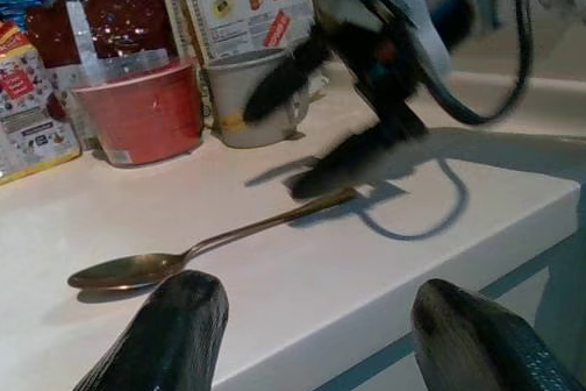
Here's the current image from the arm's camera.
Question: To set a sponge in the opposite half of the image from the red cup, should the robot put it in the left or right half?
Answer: right

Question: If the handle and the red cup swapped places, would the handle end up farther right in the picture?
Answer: no

